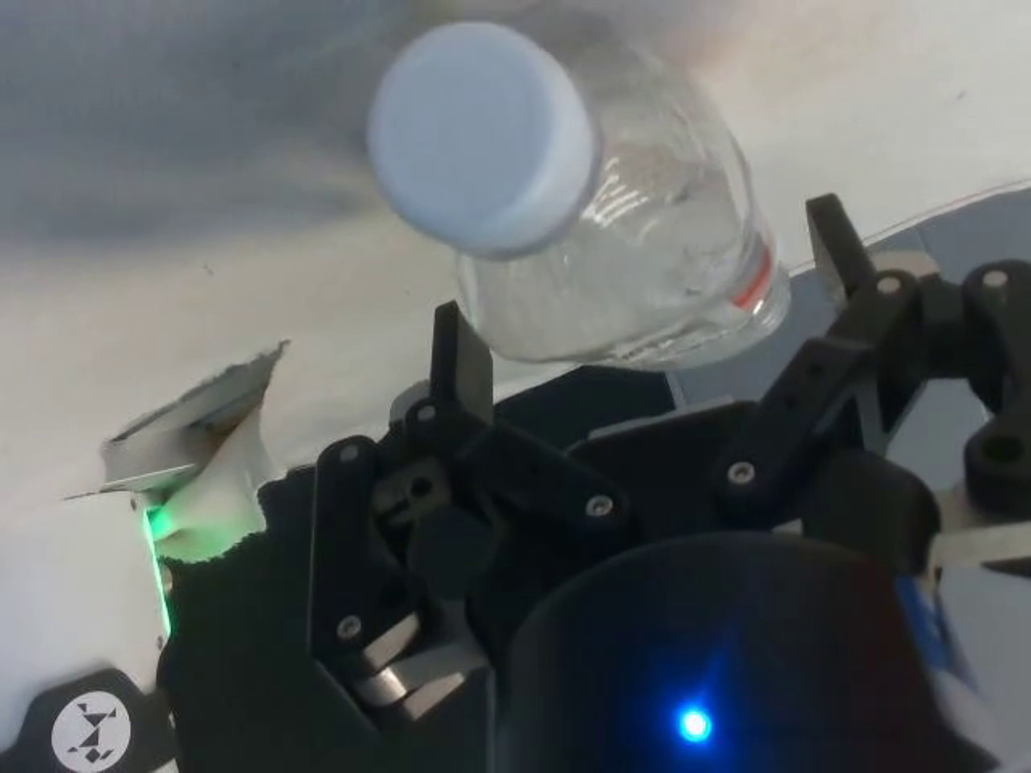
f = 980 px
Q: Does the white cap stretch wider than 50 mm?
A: no
